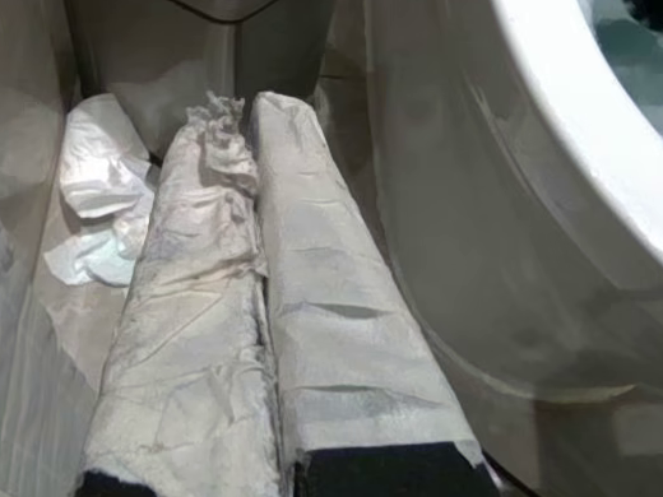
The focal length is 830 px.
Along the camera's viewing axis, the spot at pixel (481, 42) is four hundred fifty-six millimetres out.
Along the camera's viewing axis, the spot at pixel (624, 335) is four hundred sixty-four millimetres out.
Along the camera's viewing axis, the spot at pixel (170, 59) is six hundred ninety-one millimetres out.
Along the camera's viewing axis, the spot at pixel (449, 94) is five hundred seventy millimetres out.
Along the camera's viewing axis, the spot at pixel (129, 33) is seven hundred millimetres out.
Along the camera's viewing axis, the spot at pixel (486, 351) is seven hundred seventeen millimetres out.
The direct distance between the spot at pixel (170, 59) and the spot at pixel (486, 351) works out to three hundred fifty-seven millimetres.
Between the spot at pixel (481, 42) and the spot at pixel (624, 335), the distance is one hundred sixty-eight millimetres.
